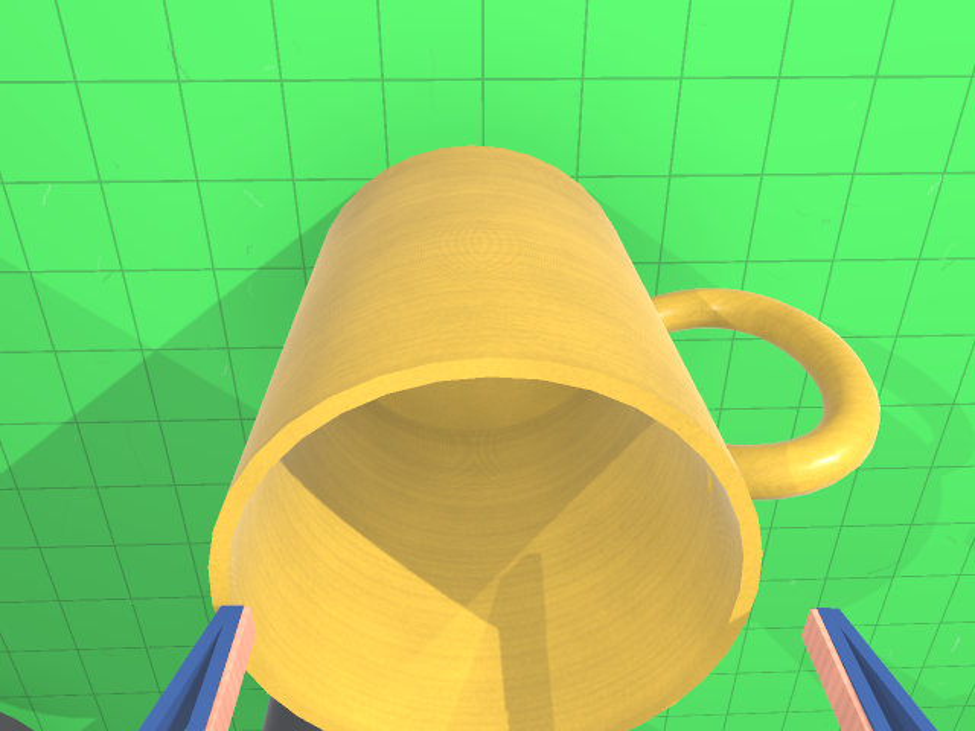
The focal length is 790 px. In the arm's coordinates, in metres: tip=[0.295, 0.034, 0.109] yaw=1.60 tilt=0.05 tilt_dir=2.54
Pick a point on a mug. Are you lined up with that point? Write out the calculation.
Mug: pixel (505, 485)
Where the gripper would land: (496, 313)
Error right in the image ≈ 0.001 m
Error up in the image ≈ -0.039 m
Image right, in the arm's axes = (cos(yaw), sin(yaw)) = (cos(1.60), sin(1.60)) = (-0.029, 1.000)
Image up, in the arm's axes = (-sin(yaw), cos(yaw)) = (-1.000, -0.029)
Move = error right * image right + error up * image up = 0.001 * (-0.029, 1.000) + (-0.039) * (-1.000, -0.029) = (0.039, 0.002) m
Goal = tip + move = (0.295, 0.034) + (0.039, 0.002) = (0.334, 0.036) m
Distance to move = sqrt(0.039^2 + 0.002^2) = 0.039 m
Lined up (within 0.02 m)? 0.039 >= 0.02, so no
